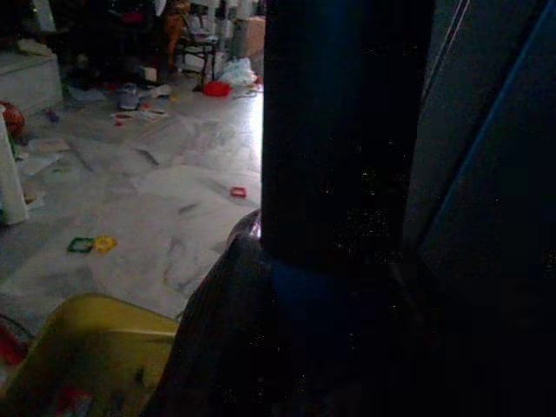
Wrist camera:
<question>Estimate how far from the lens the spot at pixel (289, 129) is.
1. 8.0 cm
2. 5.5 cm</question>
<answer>2. 5.5 cm</answer>
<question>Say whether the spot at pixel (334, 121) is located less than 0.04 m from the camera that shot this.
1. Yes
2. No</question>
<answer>2. No</answer>
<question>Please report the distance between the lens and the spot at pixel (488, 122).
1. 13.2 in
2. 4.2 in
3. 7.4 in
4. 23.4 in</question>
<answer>1. 13.2 in</answer>
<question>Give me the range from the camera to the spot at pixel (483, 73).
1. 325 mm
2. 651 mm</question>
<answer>1. 325 mm</answer>
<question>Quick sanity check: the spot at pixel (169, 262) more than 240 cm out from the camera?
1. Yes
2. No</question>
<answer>2. No</answer>
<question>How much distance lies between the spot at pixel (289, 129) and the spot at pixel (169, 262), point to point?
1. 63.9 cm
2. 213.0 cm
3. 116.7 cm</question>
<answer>3. 116.7 cm</answer>
